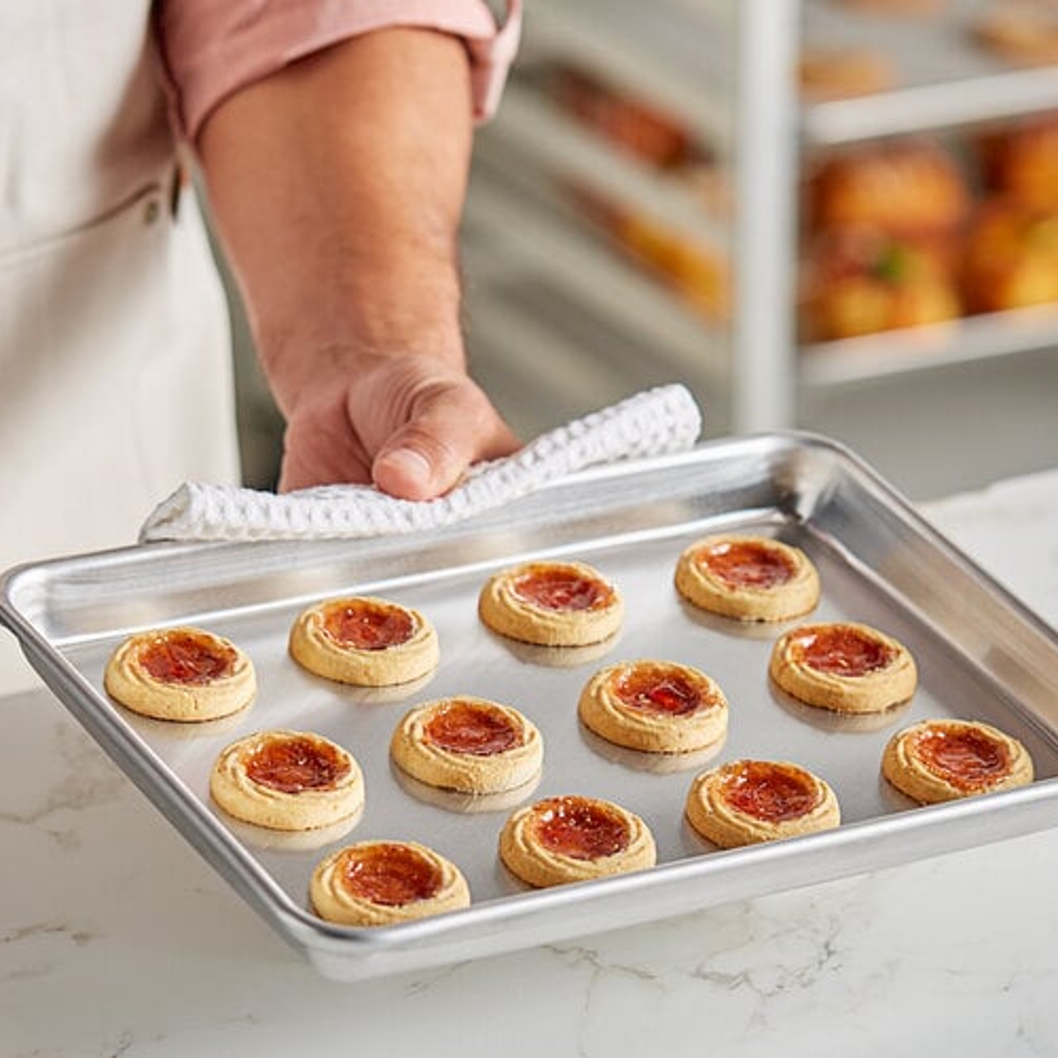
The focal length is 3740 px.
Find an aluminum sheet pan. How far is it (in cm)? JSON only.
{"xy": [483, 663], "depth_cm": 132.7}
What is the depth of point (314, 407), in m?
1.457
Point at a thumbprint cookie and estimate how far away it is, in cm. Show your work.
Pixel: (386, 885)
Edge pixels: (309, 887), (466, 883)
Apparent span = sqrt((466 - 309)**2 + (887 - 883)**2) = 157 px
Physical span ~ 4.9 cm
Distance = focal length * physical span / apparent span = 3740 * 4.9 / 157 = 116.7 cm
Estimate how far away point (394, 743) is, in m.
1.257
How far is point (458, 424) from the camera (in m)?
1.373
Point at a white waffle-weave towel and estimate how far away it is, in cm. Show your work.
Pixel: (462, 502)
Edge pixels: (140, 540), (699, 426)
Apparent span = sqrt((699 - 140)**2 + (540 - 426)**2) = 571 px
Physical span ~ 20.4 cm
Distance = focal length * physical span / apparent span = 3740 * 20.4 / 571 = 133.6 cm
